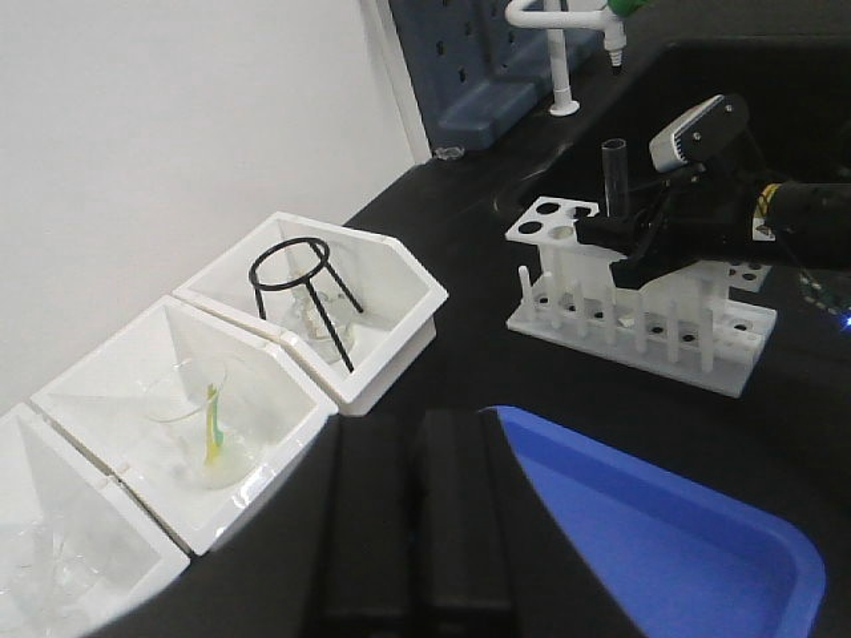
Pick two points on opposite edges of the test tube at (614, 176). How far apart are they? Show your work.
Real size ≈ 6.3 cm
Endpoints: (613, 138), (616, 217)
Apparent size = √((616 - 613)² + (217 - 138)²) = 79 px
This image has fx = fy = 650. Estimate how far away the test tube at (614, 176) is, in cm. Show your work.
Depth = focal length · real size / apparent size = 650 · 6.3 / 79 = 51.8 cm
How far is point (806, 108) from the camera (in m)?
0.95
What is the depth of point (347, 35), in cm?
84.7
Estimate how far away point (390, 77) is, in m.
0.92
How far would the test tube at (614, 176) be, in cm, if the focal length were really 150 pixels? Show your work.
Depth = focal length · real size / apparent size = 150 · 6.3 / 79 = 12.0 cm
